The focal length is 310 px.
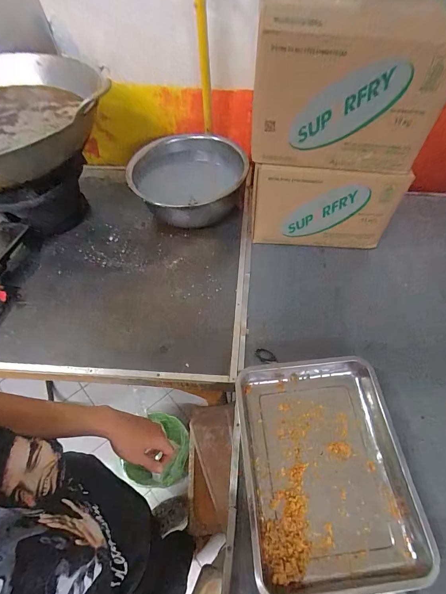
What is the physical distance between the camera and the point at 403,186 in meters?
0.728

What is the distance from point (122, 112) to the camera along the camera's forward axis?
1136 millimetres

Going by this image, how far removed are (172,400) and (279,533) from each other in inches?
39.89

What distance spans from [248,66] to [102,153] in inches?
24.24

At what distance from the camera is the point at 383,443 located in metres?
0.550

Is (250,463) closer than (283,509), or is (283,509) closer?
(283,509)

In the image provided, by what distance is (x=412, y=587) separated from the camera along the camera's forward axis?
386 millimetres

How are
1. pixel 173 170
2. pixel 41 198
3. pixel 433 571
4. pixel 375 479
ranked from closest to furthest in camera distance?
pixel 433 571 < pixel 375 479 < pixel 41 198 < pixel 173 170

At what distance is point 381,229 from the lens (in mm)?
822

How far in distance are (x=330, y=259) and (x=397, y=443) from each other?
0.511 metres

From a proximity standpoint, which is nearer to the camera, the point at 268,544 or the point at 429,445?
the point at 268,544

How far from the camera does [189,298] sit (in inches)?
32.17

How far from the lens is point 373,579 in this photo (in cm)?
41.3

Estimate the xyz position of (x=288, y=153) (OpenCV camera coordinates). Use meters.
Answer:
(0.148, -0.305, 0.710)

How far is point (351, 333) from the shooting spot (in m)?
0.717

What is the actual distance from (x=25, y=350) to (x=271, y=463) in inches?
24.05

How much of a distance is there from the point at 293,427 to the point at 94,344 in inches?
19.67

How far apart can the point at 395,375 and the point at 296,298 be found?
0.963 ft

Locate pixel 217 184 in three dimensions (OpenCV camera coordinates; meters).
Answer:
(-0.015, -0.372, 1.119)

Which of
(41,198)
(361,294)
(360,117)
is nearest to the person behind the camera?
(360,117)

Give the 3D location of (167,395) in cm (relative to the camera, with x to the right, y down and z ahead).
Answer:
(-26.0, 48.2, 143.4)

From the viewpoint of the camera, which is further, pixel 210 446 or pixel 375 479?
pixel 210 446

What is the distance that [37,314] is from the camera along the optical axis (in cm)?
81.7
